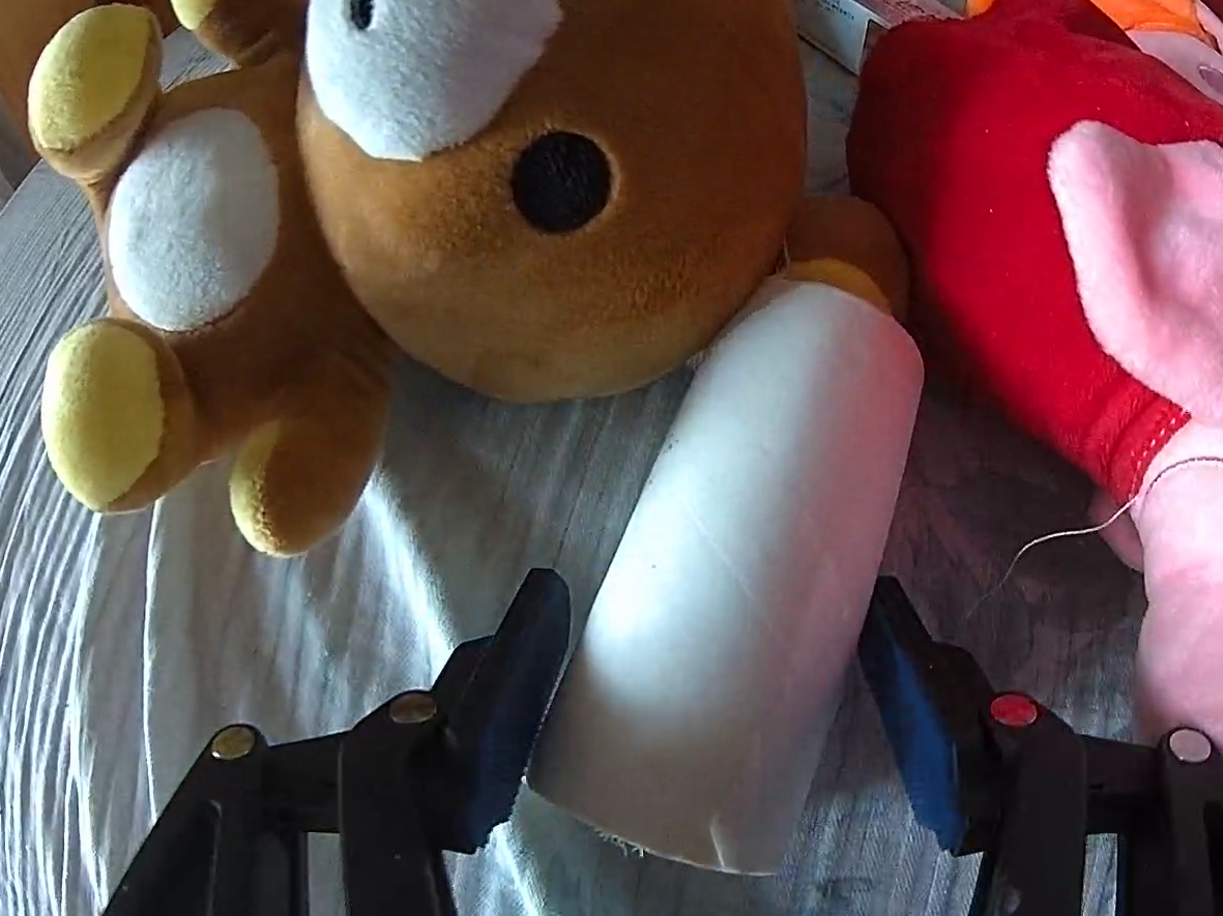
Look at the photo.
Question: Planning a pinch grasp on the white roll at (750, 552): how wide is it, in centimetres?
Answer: 4.4 cm

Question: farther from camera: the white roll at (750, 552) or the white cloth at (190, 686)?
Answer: the white cloth

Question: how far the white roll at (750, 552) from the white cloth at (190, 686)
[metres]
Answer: 0.166 m

